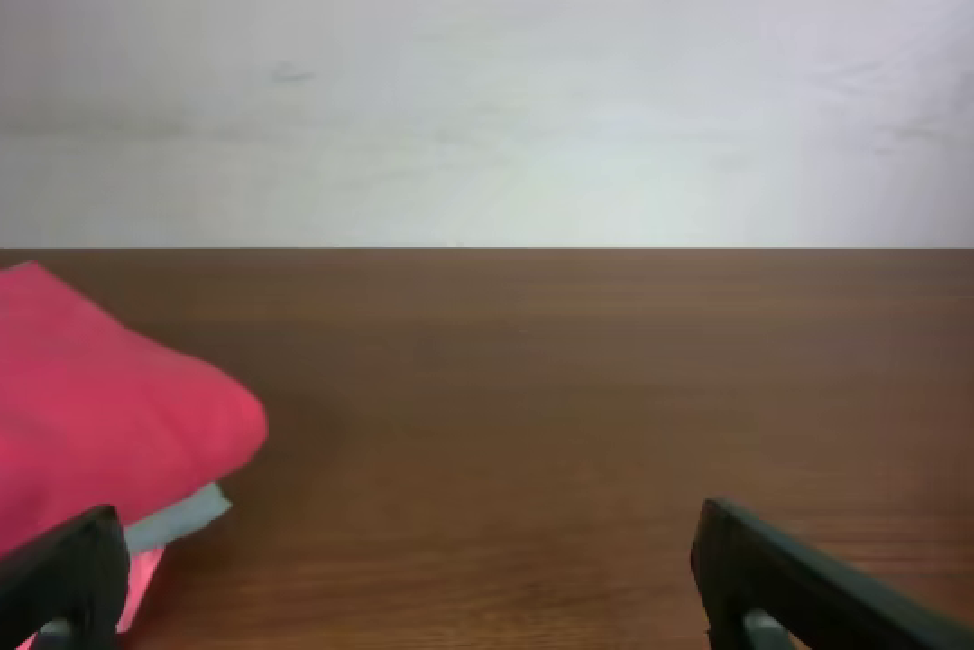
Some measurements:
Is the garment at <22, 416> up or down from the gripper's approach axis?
Move down.
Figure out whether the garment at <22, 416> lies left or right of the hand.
Looks like left.
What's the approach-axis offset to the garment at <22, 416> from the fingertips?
Around 10.0 cm forward.
